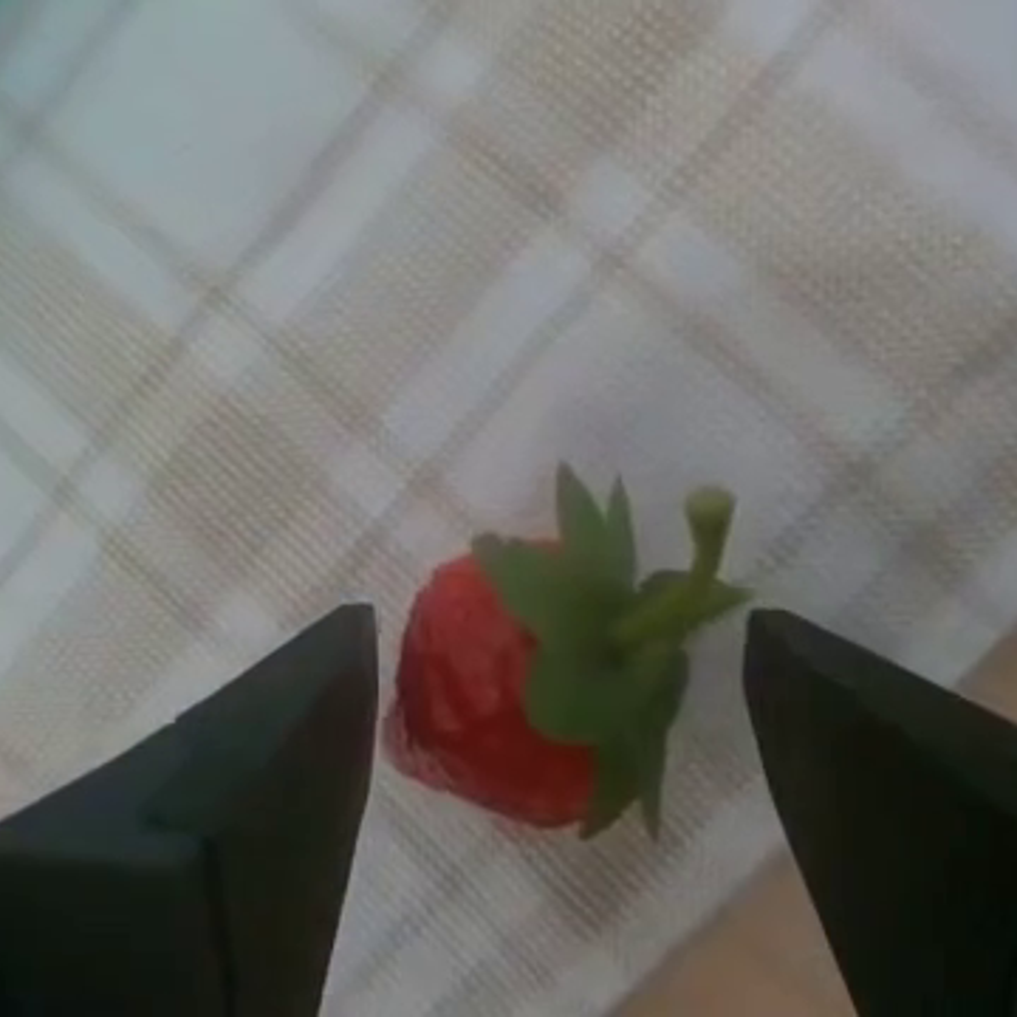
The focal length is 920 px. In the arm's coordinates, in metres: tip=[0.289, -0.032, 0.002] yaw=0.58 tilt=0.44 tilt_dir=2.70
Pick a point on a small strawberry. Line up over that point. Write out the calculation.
Small strawberry: pixel (535, 693)
Spot straight below the gripper: (575, 663)
Offset right in the picture ≈ -0.004 m
Offset up in the picture ≈ -0.002 m
Picture right, in the arm's axes = (cos(yaw), sin(yaw)) = (cos(0.58), sin(0.58)) = (0.836, 0.548)
Picture up, in the arm's axes = (-sin(yaw), cos(yaw)) = (-0.548, 0.836)
Move = offset right × picture right + offset up × picture up = -0.004 × (0.836, 0.548) + (-0.002) × (-0.548, 0.836) = (-0.002, -0.004) m
Target = tip + move = (0.289, -0.032) + (-0.002, -0.004) = (0.287, -0.036) m
Length of the move = √((-0.002)² + (-0.004)²) = 0.004 m
Lined up before moving (within 0.02 m)? 0.004 < 0.02, so yes
